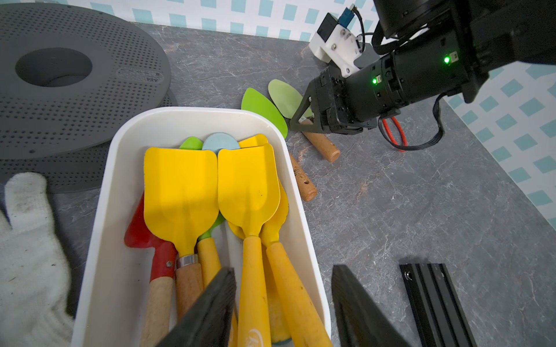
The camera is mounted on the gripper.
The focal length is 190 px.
The spot at <54, 275> lies at roughly 15.9 centimetres from the camera.
The spot at <189, 210> lies at roughly 19.3 centimetres from the camera.
The spot at <497, 24> lies at roughly 13.7 centimetres from the camera.
The spot at <101, 309> lies at roughly 12.8 centimetres from the camera.
The spot at <390, 276> lies at roughly 25.6 centimetres from the camera.
The spot at <305, 57> lies at roughly 45.3 centimetres from the camera.
The spot at <437, 217> has a depth from the camera of 33.1 centimetres.
